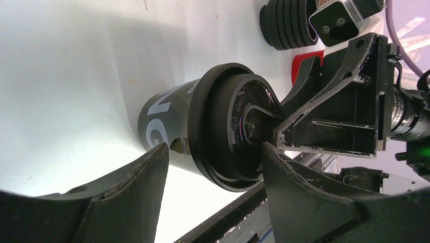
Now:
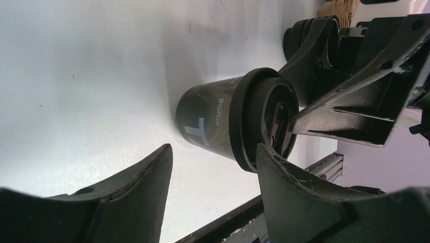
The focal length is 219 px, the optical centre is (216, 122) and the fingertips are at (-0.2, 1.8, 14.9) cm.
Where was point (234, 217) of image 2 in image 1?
[226, 216]
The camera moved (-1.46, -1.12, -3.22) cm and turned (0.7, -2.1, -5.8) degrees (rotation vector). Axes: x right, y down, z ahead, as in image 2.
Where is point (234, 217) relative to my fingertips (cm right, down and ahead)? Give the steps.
Same point in image 1: (226, 216)
Lens distortion: small, but the point shifts too little to triangulate reliably
Estimated depth ~ 32.5 cm
Right of the camera ~ 2.7 cm
Down from the camera ~ 14.3 cm
Offset = (right, down, depth) - fingertips = (2.7, 14.3, 32.5) - (-0.2, 1.8, 14.9) = (2.9, 12.5, 17.6) cm
Between the fingers? no
